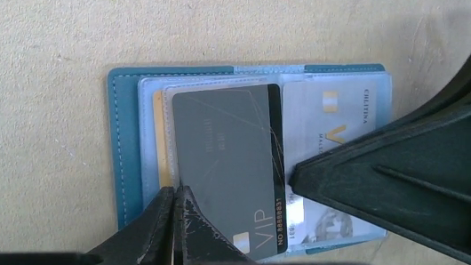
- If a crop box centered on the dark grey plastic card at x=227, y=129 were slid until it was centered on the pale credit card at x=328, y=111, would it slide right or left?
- right
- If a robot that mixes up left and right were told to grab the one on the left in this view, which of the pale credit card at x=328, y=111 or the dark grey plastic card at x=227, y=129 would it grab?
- the pale credit card
